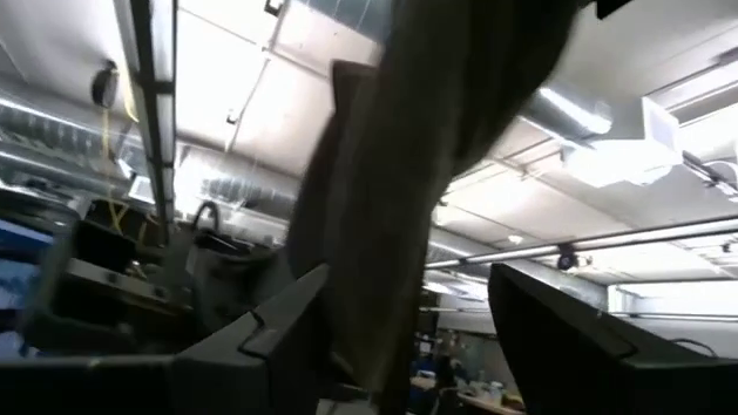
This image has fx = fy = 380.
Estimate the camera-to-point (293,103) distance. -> 2.76 m or so.
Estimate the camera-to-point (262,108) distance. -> 2.88 m or so.
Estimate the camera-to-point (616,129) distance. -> 2.24 m or so.
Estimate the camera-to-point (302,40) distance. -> 2.22 m or so.
